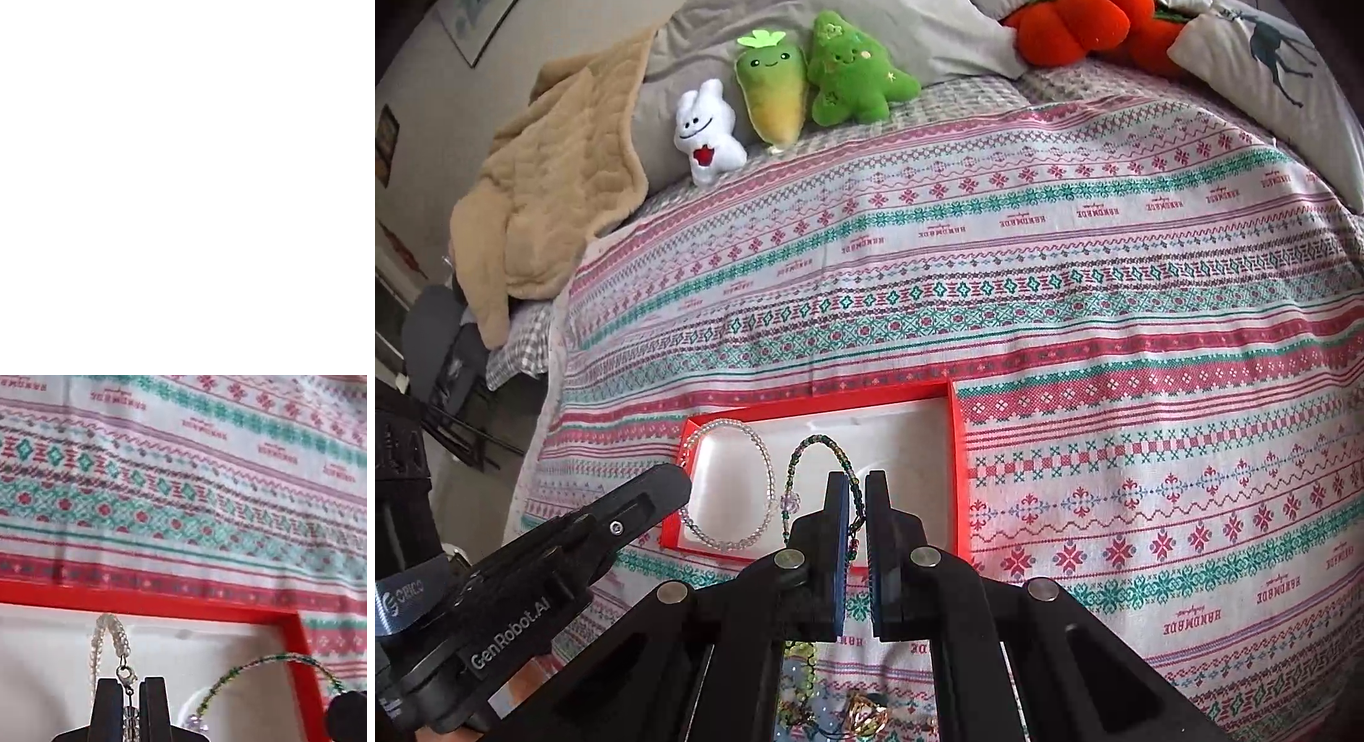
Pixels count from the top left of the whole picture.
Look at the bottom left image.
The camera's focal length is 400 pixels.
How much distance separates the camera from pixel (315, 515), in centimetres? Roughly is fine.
About 38 cm.
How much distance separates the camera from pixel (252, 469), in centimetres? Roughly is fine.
About 37 cm.
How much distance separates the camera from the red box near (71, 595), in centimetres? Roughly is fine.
About 19 cm.
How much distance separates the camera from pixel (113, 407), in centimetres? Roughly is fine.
About 31 cm.
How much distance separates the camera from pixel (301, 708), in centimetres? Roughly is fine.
About 22 cm.
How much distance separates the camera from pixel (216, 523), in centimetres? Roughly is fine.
About 30 cm.
